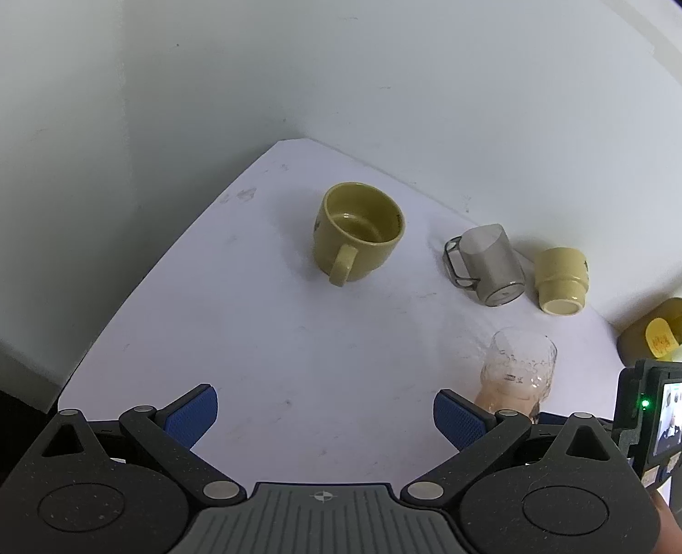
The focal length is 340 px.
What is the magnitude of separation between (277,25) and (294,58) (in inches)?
2.33

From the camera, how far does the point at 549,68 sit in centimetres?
30.8

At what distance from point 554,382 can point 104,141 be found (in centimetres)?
89.5

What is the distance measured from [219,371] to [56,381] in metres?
0.810

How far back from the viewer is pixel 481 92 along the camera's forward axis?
371 mm

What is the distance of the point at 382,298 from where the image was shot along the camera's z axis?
14.86 inches

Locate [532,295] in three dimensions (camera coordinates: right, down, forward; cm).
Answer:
(29.4, 2.4, 46.9)

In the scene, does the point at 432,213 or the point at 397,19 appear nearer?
the point at 397,19

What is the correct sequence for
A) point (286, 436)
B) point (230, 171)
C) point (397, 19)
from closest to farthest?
point (286, 436) < point (397, 19) < point (230, 171)

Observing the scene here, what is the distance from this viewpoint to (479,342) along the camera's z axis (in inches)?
15.14

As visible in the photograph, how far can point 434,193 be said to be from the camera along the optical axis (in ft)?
1.677

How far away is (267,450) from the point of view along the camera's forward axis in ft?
0.827

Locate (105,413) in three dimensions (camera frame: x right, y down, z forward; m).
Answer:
(-0.198, 0.111, 0.223)

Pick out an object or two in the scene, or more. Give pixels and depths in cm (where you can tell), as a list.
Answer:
- yellow-green bottle (663, 328)
- white table (243, 328): 30.9 cm

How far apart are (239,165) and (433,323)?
445 millimetres

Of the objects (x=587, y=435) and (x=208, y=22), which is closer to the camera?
(x=587, y=435)

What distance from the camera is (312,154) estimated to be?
49.7 centimetres

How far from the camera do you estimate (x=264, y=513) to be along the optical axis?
0.160ft
